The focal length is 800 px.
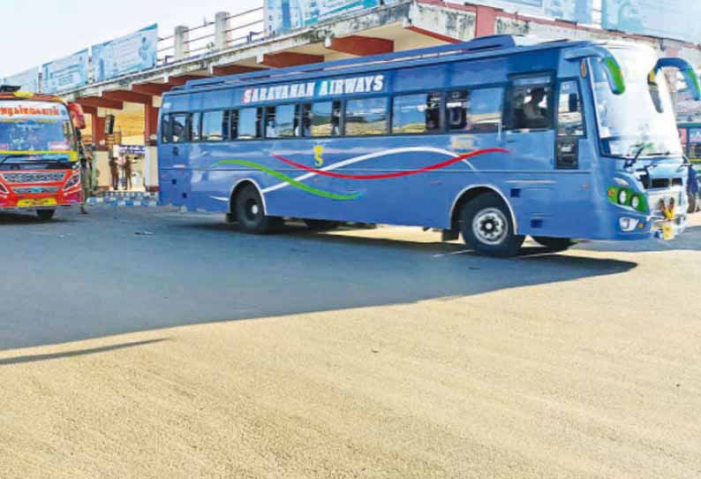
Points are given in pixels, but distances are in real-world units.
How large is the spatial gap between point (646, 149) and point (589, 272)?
1.89m

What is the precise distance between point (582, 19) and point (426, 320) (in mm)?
14292

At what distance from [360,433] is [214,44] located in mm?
21480

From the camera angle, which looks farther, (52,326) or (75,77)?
(75,77)

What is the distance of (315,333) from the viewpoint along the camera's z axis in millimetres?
6312

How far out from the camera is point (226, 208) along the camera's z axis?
53.6 feet

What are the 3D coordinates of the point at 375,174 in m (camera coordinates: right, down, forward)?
(0.41, -1.06, 13.13)

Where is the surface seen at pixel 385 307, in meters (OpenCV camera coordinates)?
(0.32, 0.63, 7.40)

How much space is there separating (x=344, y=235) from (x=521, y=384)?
10.8 meters

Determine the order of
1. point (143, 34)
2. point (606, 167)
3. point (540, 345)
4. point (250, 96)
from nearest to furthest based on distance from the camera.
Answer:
point (540, 345), point (606, 167), point (250, 96), point (143, 34)

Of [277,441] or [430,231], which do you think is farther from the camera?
[430,231]

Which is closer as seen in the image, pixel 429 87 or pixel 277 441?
pixel 277 441

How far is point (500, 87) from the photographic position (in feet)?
37.1

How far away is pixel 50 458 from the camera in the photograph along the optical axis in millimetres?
3680

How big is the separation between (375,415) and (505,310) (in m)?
3.31

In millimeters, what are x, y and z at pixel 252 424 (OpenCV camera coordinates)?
(-506, 951, 4125)

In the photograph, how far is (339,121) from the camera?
1375cm

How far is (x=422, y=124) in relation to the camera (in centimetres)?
1242

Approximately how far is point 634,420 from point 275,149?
11.6 meters

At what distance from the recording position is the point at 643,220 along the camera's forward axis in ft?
33.2

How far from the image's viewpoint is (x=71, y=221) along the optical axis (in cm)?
1897

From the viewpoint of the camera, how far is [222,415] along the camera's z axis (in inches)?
168

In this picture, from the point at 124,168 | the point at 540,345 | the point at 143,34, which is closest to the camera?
the point at 540,345
